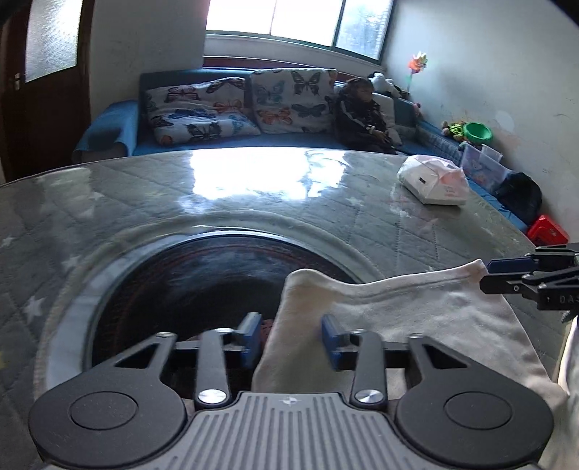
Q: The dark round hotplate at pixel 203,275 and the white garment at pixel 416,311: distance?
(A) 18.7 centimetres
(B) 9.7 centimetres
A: (A)
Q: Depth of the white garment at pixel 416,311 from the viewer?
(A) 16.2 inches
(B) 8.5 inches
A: (B)
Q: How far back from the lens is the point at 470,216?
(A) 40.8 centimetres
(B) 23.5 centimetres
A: (A)
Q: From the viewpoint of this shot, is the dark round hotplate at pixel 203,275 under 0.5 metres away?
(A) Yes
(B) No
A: (A)
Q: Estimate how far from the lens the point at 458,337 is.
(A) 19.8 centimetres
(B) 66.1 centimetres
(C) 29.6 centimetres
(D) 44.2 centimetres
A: (A)
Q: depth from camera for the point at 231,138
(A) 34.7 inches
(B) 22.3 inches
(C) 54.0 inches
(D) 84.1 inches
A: (C)
